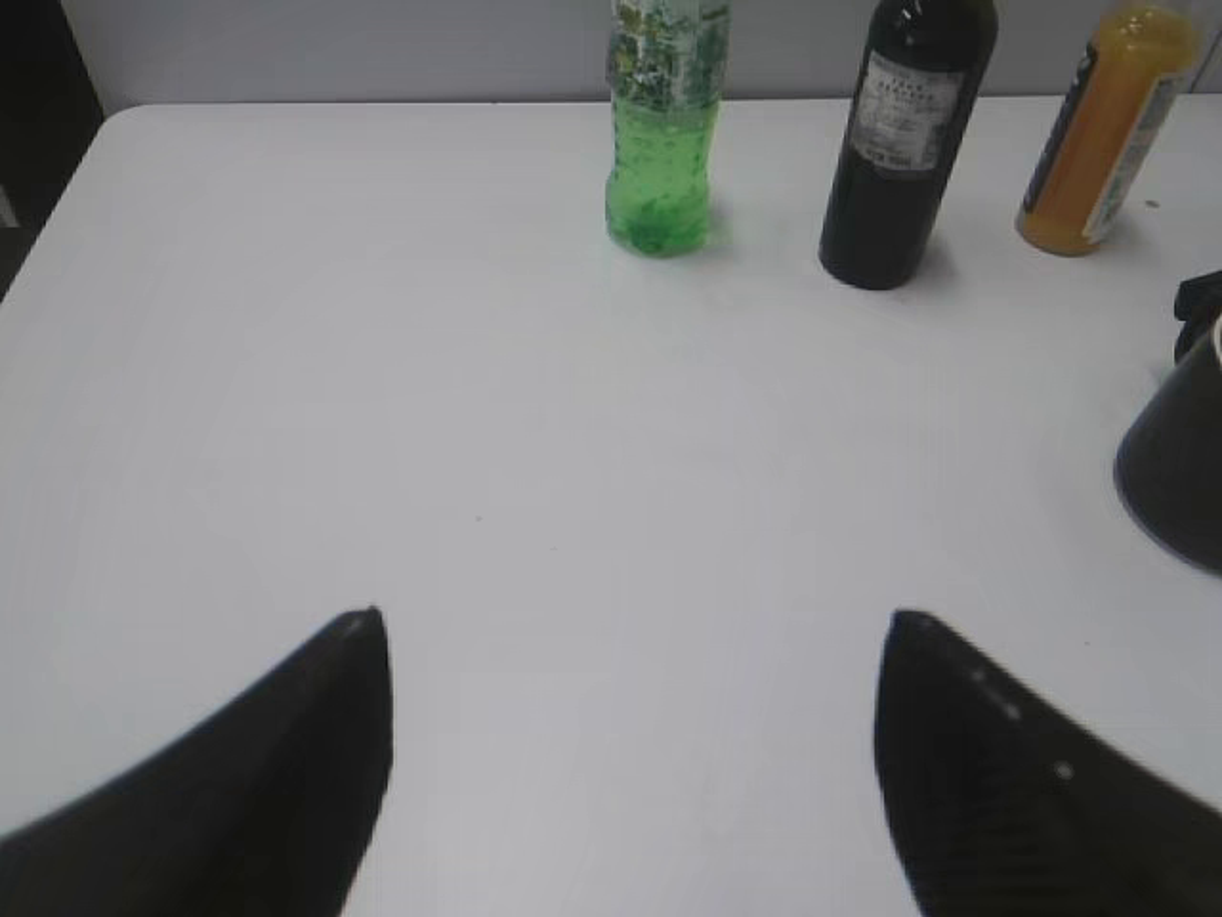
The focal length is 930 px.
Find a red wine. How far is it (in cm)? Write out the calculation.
Pixel: (927, 46)
Edge pixels: (849, 119), (955, 154)
Size in the image = sqrt((955 - 849)^2 + (154 - 119)^2) = 112 px
Physical size ≈ 5.3 cm
Depth = focal length * physical size / size in the image = 930 * 5.3 / 112 = 44.0 cm
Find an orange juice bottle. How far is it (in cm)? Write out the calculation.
Pixel: (1138, 58)
Edge pixels: (1067, 98), (1152, 141)
Size in the image = sqrt((1152 - 1067)^2 + (141 - 98)^2) = 95 px
Physical size ≈ 4.8 cm
Depth = focal length * physical size / size in the image = 930 * 4.8 / 95 = 47.0 cm
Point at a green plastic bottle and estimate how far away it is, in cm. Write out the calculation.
Pixel: (669, 42)
Edge pixels: (616, 120), (713, 130)
Size in the image = sqrt((713 - 616)^2 + (130 - 120)^2) = 98 px
Physical size ≈ 5.0 cm
Depth = focal length * physical size / size in the image = 930 * 5.0 / 98 = 47.4 cm
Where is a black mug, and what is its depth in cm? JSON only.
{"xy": [1169, 463], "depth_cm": 37.4}
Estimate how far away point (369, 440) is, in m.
0.419
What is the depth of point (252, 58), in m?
0.620
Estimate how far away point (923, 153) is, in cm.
44.9
